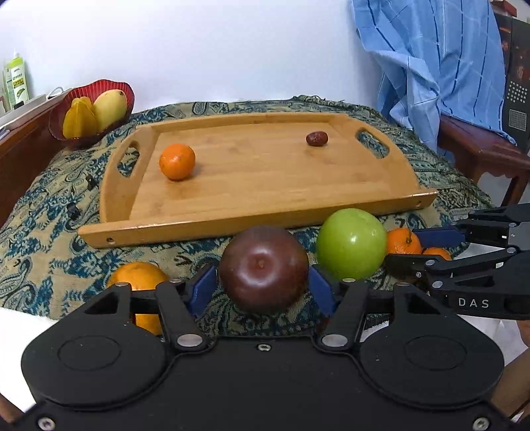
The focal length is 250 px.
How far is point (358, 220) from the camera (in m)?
0.174
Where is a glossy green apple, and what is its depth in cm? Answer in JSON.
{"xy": [351, 244], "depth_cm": 16.7}
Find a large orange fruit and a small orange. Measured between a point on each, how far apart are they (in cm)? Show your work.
Large orange fruit: pixel (139, 277), depth ≈ 13.7 cm
Small orange: pixel (177, 161), depth ≈ 25.0 cm
Gap across the image ≈ 9.4 cm
Depth gap = 25.0 - 13.7 = 11.3 cm
Distance = sqrt(gap across the image^2 + depth gap^2) = sqrt(9.4^2 + 11.3^2) = 14.7 cm
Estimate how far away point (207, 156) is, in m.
0.312
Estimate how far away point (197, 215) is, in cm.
19.8
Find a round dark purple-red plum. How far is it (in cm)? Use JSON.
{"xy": [264, 267], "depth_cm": 13.8}
